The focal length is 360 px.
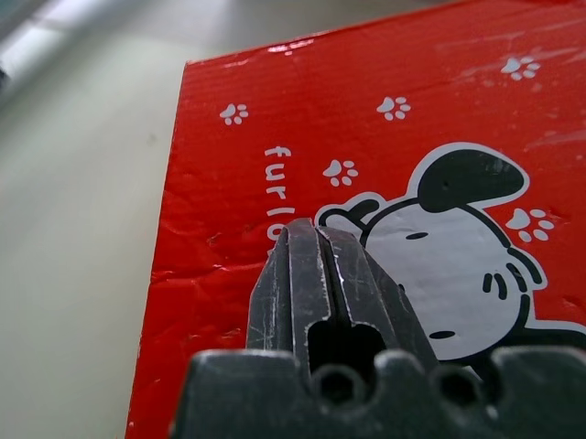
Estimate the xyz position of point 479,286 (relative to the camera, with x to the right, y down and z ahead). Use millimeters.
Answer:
(53, 19, 100)

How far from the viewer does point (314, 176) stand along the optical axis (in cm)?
12.9

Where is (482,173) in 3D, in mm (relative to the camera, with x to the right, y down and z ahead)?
(62, -15, 115)

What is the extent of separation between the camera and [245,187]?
0.440 ft

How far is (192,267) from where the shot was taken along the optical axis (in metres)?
0.121

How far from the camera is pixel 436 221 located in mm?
111

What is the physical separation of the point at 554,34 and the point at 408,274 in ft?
0.334

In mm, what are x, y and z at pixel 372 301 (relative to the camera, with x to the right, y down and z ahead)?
(16, 15, 67)

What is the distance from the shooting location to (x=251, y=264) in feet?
0.391

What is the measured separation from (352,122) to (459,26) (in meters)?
0.056

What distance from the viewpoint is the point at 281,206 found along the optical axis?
0.127m

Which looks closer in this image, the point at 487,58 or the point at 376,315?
the point at 376,315

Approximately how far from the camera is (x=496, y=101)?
0.402 feet

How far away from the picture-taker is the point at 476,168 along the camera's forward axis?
0.381 ft

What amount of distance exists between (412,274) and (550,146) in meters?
0.061

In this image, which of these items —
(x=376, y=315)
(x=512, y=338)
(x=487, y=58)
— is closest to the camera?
(x=376, y=315)

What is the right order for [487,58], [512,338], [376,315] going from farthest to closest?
[487,58], [512,338], [376,315]

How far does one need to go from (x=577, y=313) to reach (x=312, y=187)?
8.2cm

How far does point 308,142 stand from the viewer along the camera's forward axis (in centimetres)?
13.6

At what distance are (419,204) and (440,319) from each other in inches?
1.44

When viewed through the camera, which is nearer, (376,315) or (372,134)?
(376,315)

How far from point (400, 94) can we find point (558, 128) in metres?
0.051

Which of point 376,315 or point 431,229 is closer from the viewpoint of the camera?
point 376,315
